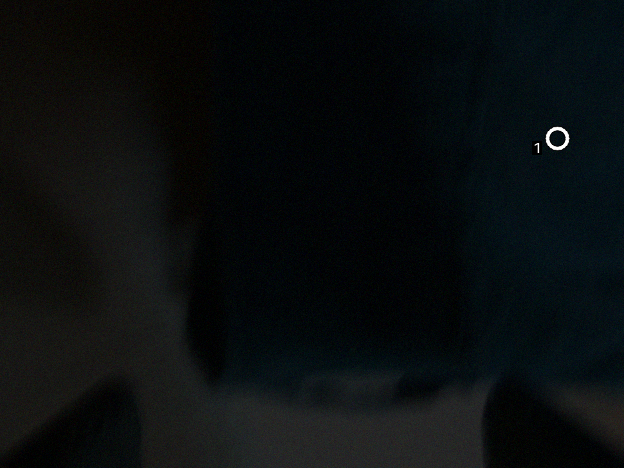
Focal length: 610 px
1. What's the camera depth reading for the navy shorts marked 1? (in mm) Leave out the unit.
97
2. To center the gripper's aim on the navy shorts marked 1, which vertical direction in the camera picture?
up
